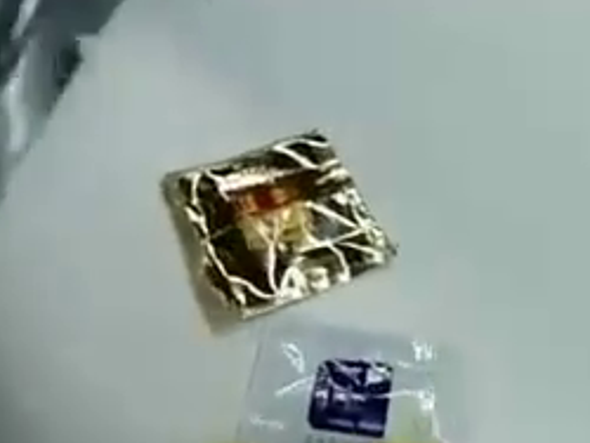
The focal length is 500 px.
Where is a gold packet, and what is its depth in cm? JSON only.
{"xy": [277, 217], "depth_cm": 16.7}
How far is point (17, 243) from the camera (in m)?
0.153
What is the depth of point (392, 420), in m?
0.132
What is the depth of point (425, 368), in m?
0.141
